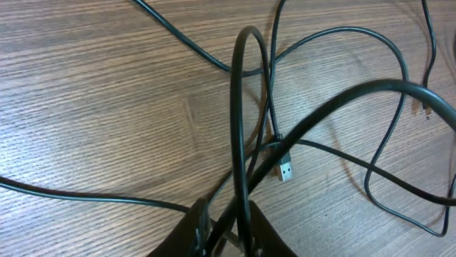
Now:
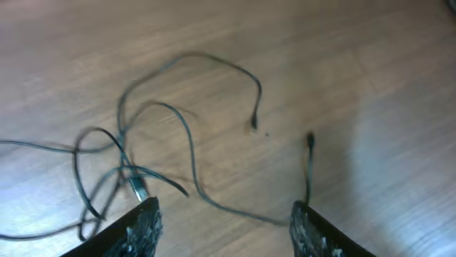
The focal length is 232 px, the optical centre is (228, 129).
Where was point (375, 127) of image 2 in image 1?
out of view
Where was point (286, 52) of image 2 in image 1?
out of view
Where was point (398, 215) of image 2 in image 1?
out of view
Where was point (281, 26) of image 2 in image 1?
out of view
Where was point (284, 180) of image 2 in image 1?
[433, 178]
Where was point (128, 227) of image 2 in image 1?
on the gripper
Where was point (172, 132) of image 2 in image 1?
[340, 82]
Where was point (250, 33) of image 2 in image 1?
out of view
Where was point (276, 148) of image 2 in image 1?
[433, 136]
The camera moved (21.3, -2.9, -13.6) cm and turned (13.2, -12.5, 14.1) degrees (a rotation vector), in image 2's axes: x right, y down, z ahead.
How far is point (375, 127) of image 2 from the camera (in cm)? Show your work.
Same point in image 1: out of view, so can't triangulate
Depth: about 36.8 cm
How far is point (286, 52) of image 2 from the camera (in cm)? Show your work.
Same point in image 1: out of view, so can't triangulate
Depth: about 38.9 cm
